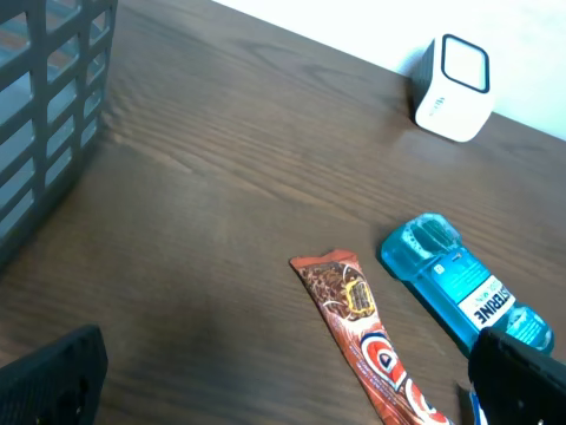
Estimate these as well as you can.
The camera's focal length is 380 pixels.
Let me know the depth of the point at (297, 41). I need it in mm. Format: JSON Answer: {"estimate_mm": 536}
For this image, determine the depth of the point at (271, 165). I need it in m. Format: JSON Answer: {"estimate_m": 0.347}
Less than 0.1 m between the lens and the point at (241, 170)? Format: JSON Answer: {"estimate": false}
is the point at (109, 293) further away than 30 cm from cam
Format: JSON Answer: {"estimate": false}
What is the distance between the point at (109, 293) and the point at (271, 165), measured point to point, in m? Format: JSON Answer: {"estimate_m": 0.177}
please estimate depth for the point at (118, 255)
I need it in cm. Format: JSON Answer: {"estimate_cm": 24.3}
